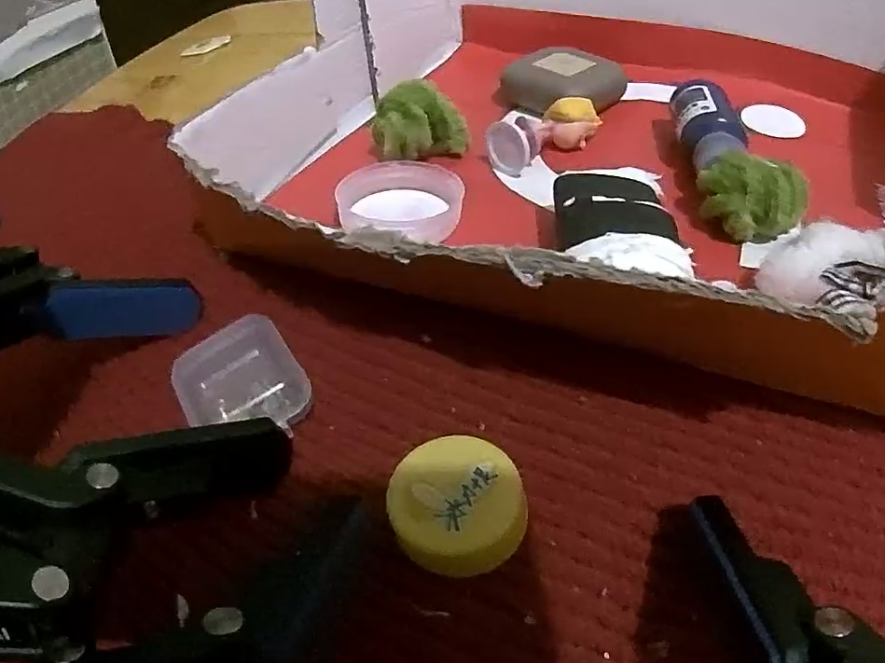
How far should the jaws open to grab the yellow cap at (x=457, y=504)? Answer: roughly 0.029m
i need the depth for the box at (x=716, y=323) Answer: roughly 0.110m
